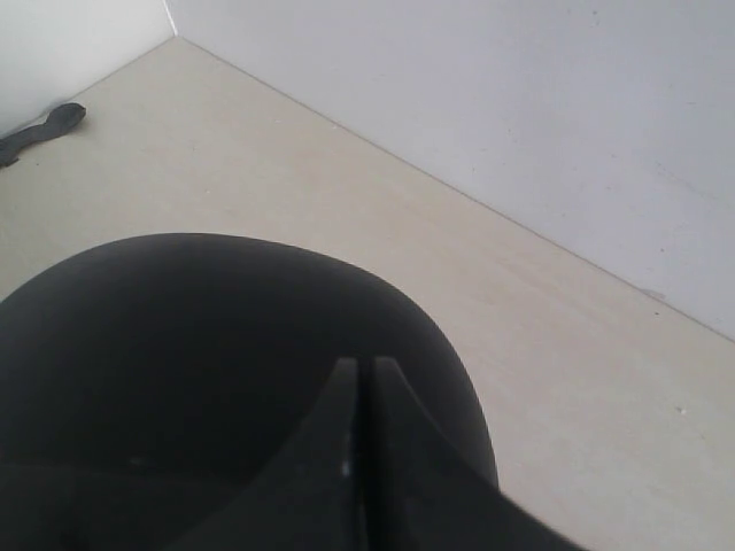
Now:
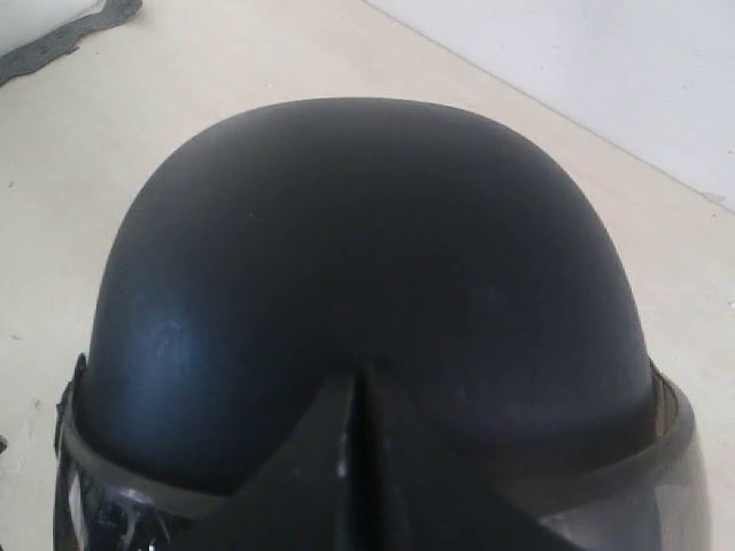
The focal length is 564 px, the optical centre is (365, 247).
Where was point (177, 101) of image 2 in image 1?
[114, 210]
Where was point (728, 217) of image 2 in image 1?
[676, 317]
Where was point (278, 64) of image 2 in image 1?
[219, 170]
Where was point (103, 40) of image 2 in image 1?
[44, 150]
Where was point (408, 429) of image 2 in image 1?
on the gripper
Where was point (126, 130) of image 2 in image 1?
[58, 241]
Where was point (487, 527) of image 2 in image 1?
on the gripper
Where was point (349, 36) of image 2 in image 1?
[292, 140]
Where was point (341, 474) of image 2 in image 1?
on the gripper
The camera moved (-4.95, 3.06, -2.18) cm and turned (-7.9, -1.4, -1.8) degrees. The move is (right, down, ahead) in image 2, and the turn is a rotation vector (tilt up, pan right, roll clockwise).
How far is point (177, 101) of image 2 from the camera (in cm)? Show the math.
Match in image 1: (114, 210)
Lens distortion: small
With the camera's turn undone = (114, 210) rotated by (7.9, 1.4, 1.8) degrees = (128, 124)
Disparity in x = 128 - 177 = -49 px
Pixels from centre = 128 - 365 = -237 px
Depth = (focal length * move right - pixels from centre * move ahead) / disparity = (564 * (-4.95) - (-237) * (-2.18)) / (-49) = (-2791.8 - 516.66) / (-49) = -3308.46 / (-49) = 67.5 cm
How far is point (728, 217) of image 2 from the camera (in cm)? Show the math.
Match in image 1: (676, 317)
Lens distortion: small
With the camera's turn undone = (676, 317) rotated by (7.9, 1.4, 1.8) degrees = (690, 249)
Disparity in x = 690 - 728 = -38 px
Pixels from centre = 690 - 365 = 325 px
Depth = (focal length * move right - pixels from centre * move ahead) / disparity = (564 * (-4.95) - 325 * (-2.18)) / (-38) = (-2791.8 - (-708.5)) / (-38) = -2083.3 / (-38) = 54.8 cm
